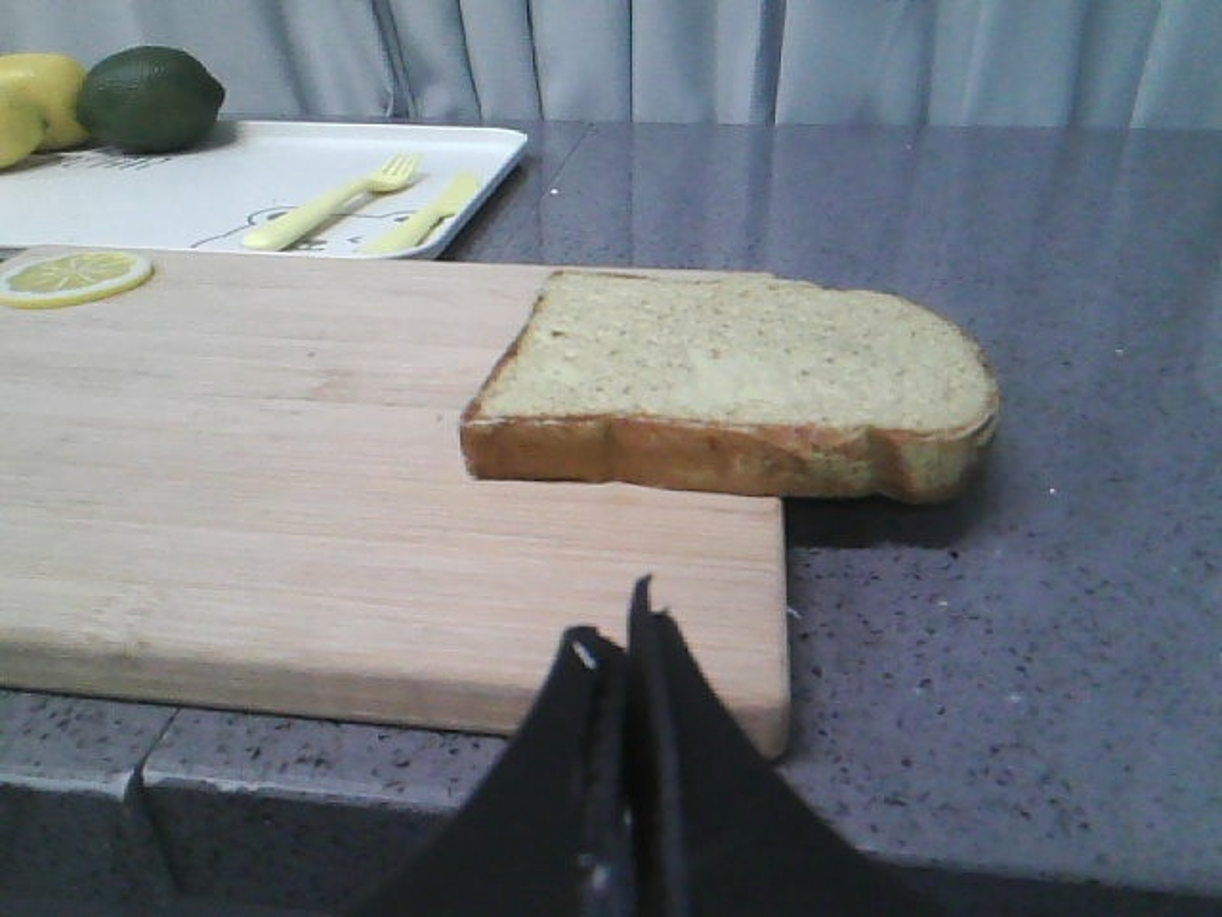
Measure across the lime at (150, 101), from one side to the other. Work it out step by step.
True span ≈ 6.5 cm
Edge pixels: (150, 46), (150, 151)
Apparent span = 151 - 46 = 105 px
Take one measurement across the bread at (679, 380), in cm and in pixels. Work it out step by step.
True span ≈ 14.0 cm
Edge pixels: (492, 372), (997, 396)
Apparent span = sqrt((997 - 492)^2 + (396 - 372)^2) = 506 px
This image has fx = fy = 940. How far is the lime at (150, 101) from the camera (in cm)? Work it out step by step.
Depth = focal length * true span / apparent span = 940 * 6.5 / 105 = 58.2 cm
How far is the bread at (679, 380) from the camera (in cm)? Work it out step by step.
Depth = focal length * true span / apparent span = 940 * 14.0 / 506 = 26.0 cm
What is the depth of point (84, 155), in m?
0.625
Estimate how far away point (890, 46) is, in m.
0.681
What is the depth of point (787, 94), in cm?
70.6
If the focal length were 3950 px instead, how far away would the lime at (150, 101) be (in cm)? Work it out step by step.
Depth = focal length * true span / apparent span = 3950 * 6.5 / 105 = 244.5 cm
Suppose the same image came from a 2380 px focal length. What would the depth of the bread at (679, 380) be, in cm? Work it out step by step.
Depth = focal length * true span / apparent span = 2380 * 14.0 / 506 = 65.8 cm
